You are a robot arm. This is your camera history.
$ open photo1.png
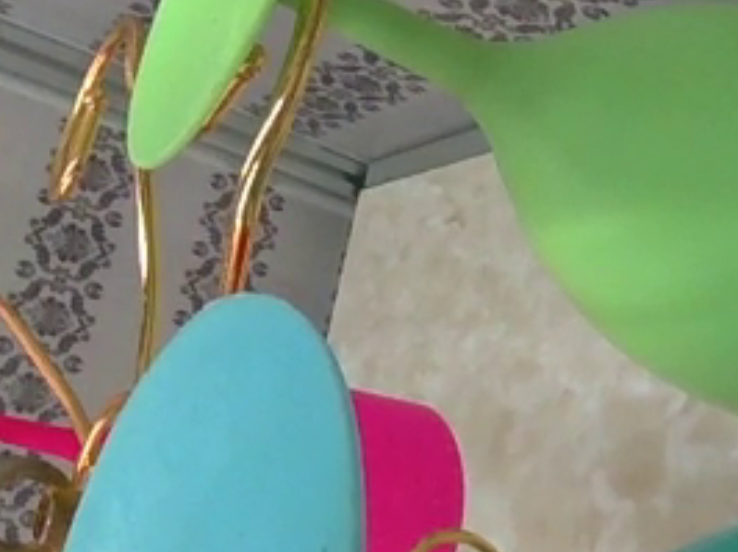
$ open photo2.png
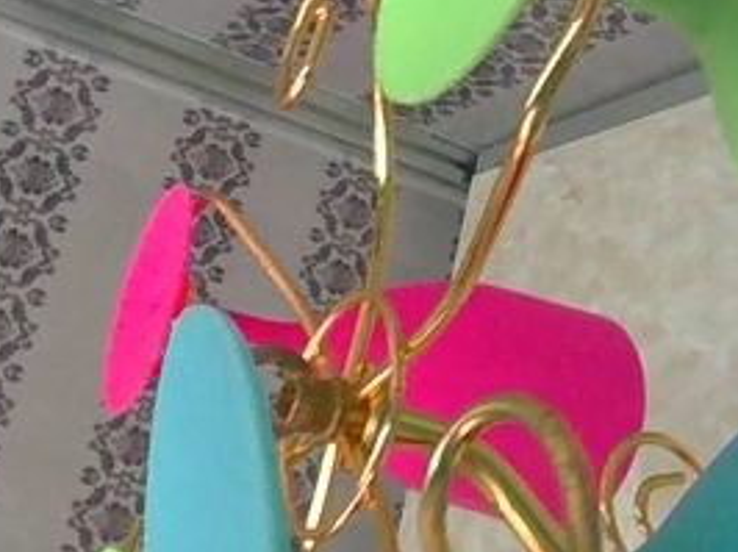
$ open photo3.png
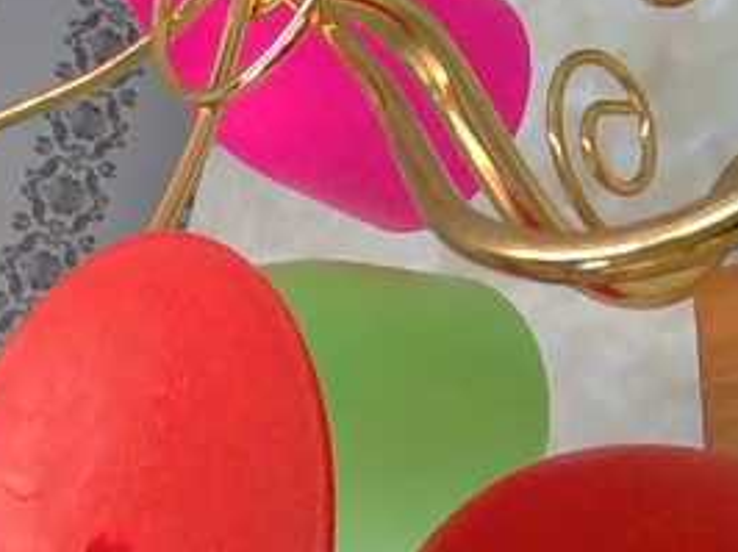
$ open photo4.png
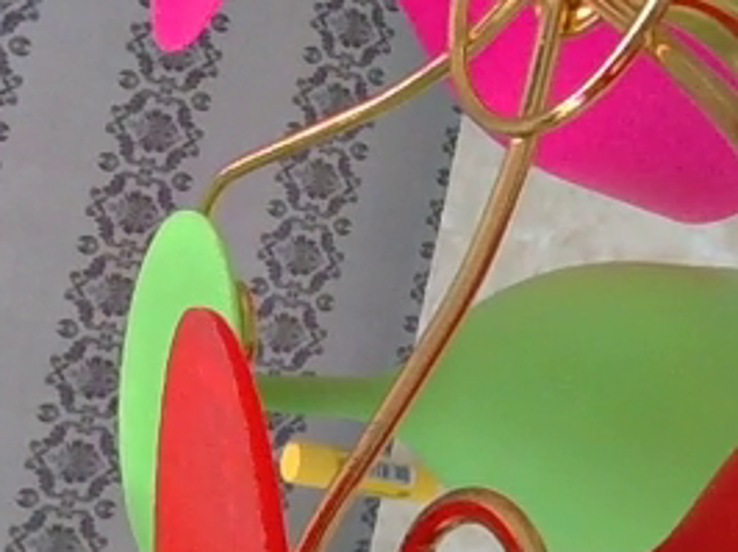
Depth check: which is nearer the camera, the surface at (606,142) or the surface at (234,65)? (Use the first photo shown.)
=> surface at (234,65)
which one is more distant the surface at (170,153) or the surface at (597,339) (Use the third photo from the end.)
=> surface at (170,153)
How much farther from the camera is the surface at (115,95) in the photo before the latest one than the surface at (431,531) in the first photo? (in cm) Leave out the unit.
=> 49.4
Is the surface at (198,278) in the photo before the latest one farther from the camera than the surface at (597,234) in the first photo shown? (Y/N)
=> N
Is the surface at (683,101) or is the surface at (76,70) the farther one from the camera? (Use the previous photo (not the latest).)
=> surface at (76,70)
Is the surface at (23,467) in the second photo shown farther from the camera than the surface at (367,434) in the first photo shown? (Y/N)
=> Y
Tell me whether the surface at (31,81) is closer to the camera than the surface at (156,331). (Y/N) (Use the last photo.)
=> N
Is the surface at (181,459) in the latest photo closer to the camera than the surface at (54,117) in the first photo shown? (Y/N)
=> Y
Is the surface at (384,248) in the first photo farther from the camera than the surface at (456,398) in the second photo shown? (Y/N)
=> Y
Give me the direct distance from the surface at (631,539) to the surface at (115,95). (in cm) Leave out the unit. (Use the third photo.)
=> 73.5
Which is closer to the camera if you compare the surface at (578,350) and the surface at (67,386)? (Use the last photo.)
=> surface at (578,350)
